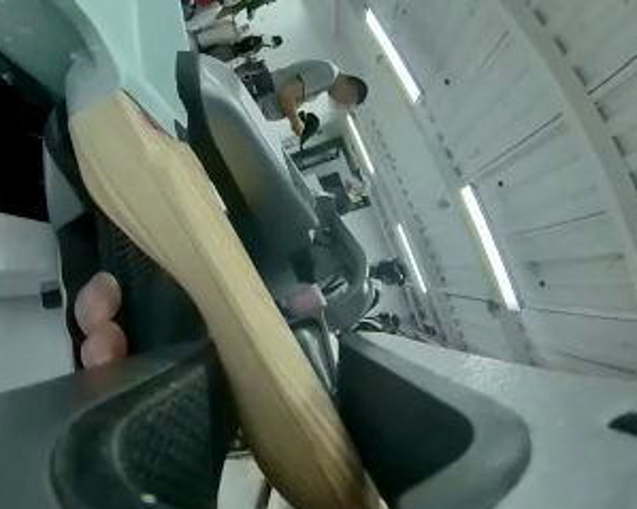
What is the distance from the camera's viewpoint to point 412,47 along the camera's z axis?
10.695ft

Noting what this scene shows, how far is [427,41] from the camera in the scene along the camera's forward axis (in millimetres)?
2917

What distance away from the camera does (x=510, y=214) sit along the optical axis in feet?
9.900

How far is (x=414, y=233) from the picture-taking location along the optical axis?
197.01 inches

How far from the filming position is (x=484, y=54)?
2.268 metres

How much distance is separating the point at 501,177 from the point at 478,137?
18.28 inches

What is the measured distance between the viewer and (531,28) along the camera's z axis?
160.2cm

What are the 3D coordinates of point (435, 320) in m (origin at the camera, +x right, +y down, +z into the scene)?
(1.848, 1.078, 5.139)

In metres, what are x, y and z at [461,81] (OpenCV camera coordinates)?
(1.449, -1.624, 2.765)

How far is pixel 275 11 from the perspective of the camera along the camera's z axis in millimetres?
4224

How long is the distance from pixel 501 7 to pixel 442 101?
1.627 m

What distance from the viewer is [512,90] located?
7.214 ft

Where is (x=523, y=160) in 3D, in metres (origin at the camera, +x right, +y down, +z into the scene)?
(1.782, -0.731, 2.499)

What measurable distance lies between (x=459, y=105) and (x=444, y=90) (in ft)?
0.931

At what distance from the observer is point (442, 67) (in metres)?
2.929
